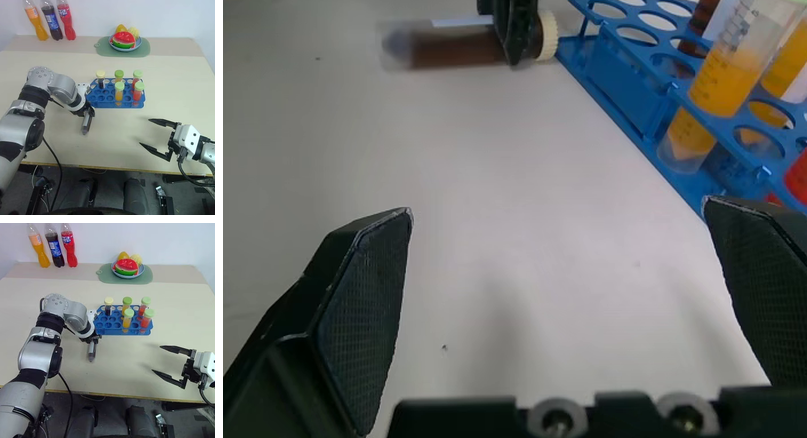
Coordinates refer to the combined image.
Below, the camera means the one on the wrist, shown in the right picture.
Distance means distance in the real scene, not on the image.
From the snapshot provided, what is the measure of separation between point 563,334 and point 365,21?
0.254m

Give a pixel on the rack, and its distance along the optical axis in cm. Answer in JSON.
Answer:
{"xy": [623, 39], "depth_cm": 27.4}

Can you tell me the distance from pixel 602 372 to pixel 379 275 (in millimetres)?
124

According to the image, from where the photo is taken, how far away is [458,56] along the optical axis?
11.41 inches

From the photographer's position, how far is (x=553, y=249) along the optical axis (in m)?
0.214

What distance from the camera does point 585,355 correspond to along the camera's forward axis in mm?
182

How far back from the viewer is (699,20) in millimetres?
301

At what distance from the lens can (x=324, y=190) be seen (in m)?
0.212

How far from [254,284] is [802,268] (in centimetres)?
18.1

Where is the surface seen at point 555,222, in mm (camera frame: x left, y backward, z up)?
(-20, -226, -2)

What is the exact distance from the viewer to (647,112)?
10.54 inches

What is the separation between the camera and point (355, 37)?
0.977ft

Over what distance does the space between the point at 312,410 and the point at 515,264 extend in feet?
0.470

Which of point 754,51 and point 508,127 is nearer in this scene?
point 754,51

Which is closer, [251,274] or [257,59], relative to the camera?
[251,274]

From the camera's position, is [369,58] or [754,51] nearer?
[754,51]

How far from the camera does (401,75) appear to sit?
279 millimetres

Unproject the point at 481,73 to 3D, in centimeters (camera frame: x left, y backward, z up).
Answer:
(2.2, -29.9, 9.6)
